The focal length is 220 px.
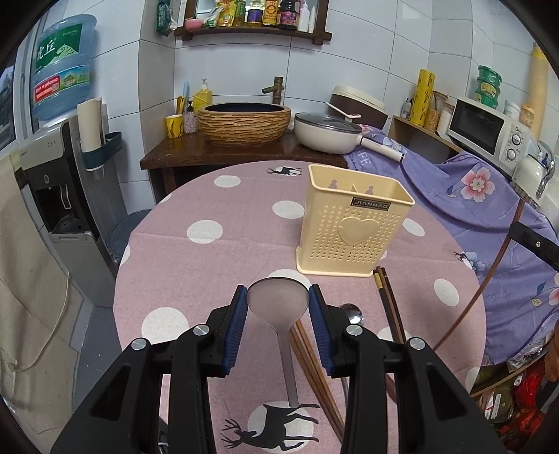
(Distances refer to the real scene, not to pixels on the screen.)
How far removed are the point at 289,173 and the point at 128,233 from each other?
2.185ft

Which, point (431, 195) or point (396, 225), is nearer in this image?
point (396, 225)

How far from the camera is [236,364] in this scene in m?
0.219

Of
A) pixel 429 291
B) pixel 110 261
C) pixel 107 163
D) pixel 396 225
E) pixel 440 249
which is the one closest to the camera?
pixel 396 225

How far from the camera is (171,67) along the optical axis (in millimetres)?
727

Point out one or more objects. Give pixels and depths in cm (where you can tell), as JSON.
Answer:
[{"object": "microwave", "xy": [489, 129]}, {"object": "woven basin", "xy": [245, 122], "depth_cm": 65.8}, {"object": "grey metal spoon", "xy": [278, 303], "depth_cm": 12.8}, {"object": "white pan", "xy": [328, 131], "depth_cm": 69.9}, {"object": "cream perforated utensil holder", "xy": [351, 224], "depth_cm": 26.6}, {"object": "water dispenser", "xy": [56, 168]}]

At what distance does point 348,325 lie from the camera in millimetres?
80

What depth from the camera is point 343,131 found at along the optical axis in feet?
2.296

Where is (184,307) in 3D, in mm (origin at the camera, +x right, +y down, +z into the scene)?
(-133, 102, 268)

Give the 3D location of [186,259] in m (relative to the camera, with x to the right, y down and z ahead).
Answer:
(-0.155, 0.042, 0.334)

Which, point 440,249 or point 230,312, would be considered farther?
point 440,249

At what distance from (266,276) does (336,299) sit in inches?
4.46

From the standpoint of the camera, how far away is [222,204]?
1.520ft

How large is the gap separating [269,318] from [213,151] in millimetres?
730

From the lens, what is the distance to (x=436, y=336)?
25.0 cm

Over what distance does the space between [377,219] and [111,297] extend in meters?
1.147

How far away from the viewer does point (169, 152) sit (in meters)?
0.711

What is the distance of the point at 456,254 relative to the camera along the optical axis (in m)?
0.408
